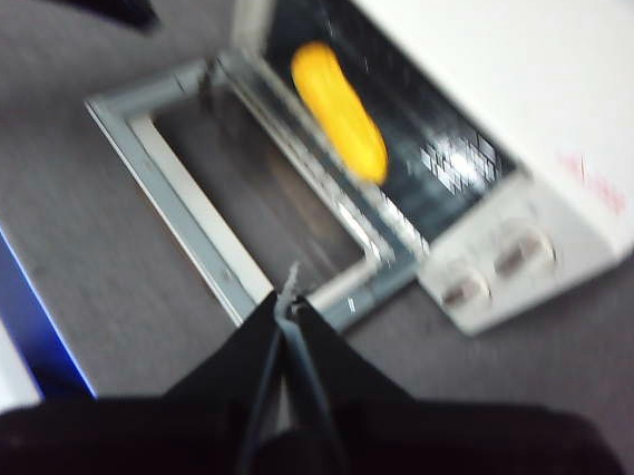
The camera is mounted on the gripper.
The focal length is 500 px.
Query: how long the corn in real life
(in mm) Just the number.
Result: 137
